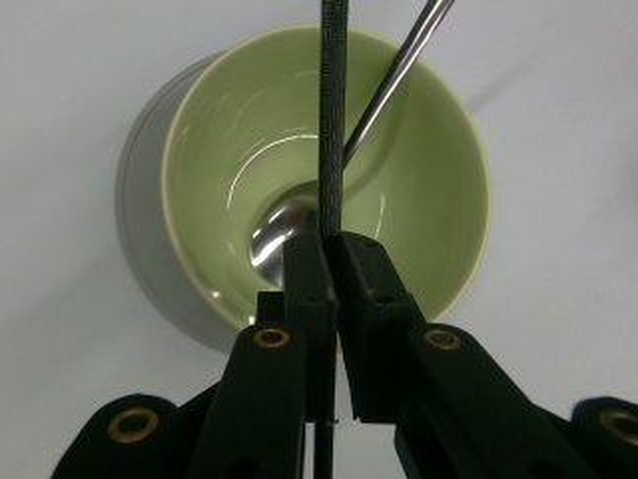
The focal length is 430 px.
Figure out whether the point at (555, 220) or the point at (60, 352) is nearer the camera.
The point at (60, 352).
The point at (80, 258) closer than the point at (545, 108)?
Yes.
Checking: how far is the point at (573, 70) from my camera right now? (in meters)
0.274 m.
How far does the camera sit from the point at (611, 56)? (in meters)
0.282 m.
